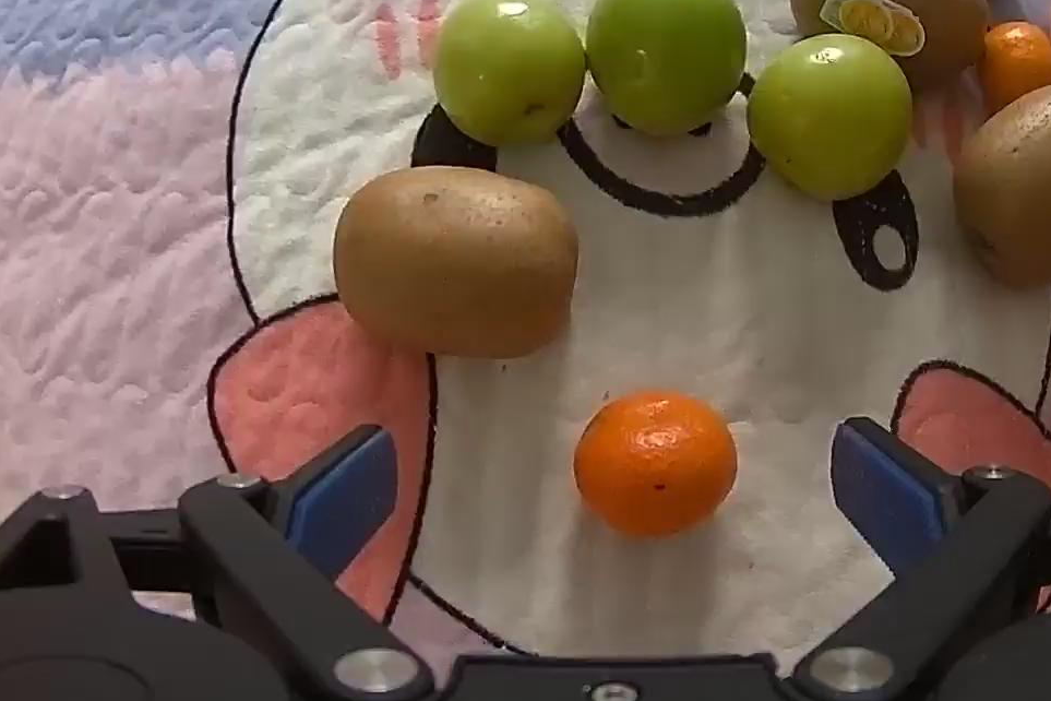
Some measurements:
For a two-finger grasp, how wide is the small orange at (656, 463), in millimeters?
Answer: I'd say 42 millimeters.
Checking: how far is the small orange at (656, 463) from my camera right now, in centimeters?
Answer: About 19.3 centimeters from the camera.
